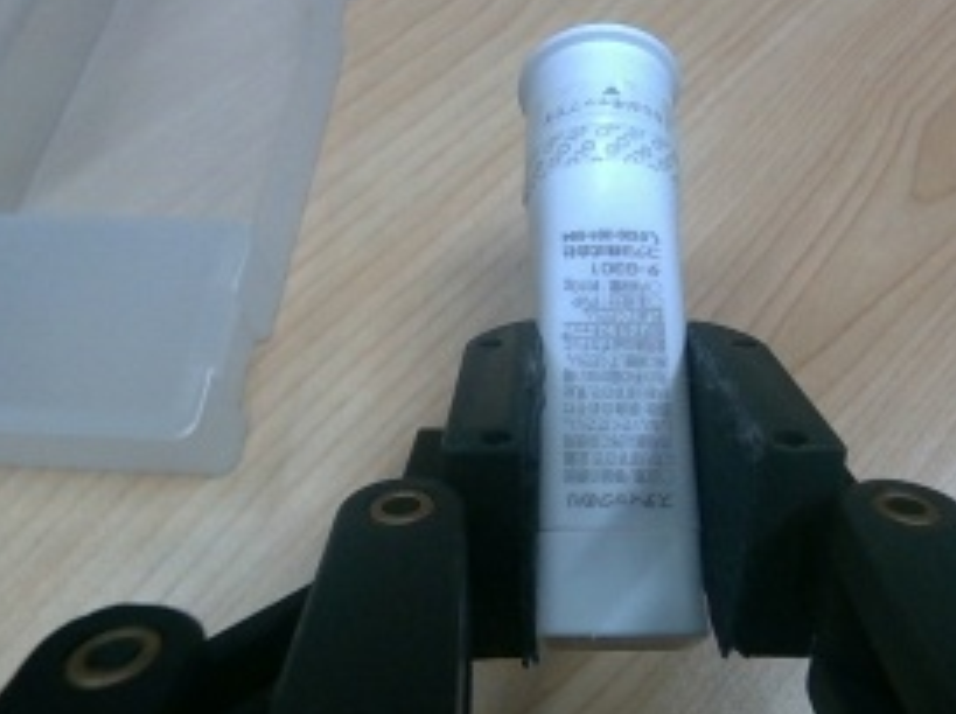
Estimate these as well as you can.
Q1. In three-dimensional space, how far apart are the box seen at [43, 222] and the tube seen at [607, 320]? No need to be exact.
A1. About 11 cm, straight-line.

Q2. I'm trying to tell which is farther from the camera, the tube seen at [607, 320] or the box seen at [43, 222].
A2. The box is further away.

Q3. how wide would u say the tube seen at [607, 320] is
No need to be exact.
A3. Something like 2 cm.

